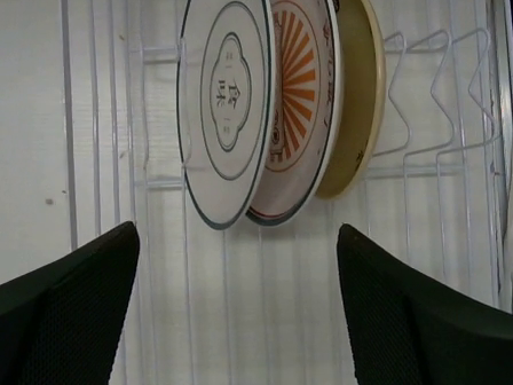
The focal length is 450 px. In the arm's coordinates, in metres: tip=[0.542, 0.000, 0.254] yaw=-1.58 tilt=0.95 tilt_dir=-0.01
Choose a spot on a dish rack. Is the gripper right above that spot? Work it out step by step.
Dish rack: pixel (235, 351)
Spot straight below the gripper: (247, 221)
Gap right in the image ≈ -0.011 m
Gap up in the image ≈ -0.114 m
Image right, in the arm's axes = (cos(yaw), sin(yaw)) = (cos(-1.58), sin(-1.58)) = (-0.009, -1.000)
Image up, in the arm's axes = (-sin(yaw), cos(yaw)) = (1.000, -0.009)
Move = gap right × image right + gap up × image up = -0.011 × (-0.009, -1.000) + (-0.114) × (1.000, -0.009) = (-0.114, 0.012) m
Goal = tip + move = (0.542, 0.000) + (-0.114, 0.012) = (0.428, 0.012) m
Distance to move = √((-0.114)² + 0.012²) = 0.115 m
Lined up (within 0.02 m)? 0.115 ≥ 0.02, so no
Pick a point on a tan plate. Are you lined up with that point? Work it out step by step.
Tan plate: pixel (362, 41)
Spot straight below the gripper: (247, 221)
Gap right in the image ≈ 0.069 m
Gap up in the image ≈ 0.109 m
Image right, in the arm's axes = (cos(yaw), sin(yaw)) = (cos(-1.58), sin(-1.58)) = (-0.009, -1.000)
Image up, in the arm's axes = (-sin(yaw), cos(yaw)) = (1.000, -0.009)
Move = gap right × image right + gap up × image up = 0.069 × (-0.009, -1.000) + 0.109 × (1.000, -0.009) = (0.108, -0.070) m
Goal = tip + move = (0.542, 0.000) + (0.108, -0.070) = (0.650, -0.070) m
Distance to move = √(0.108² + (-0.070)²) = 0.129 m
Lined up (within 0.02 m)? 0.129 ≥ 0.02, so no
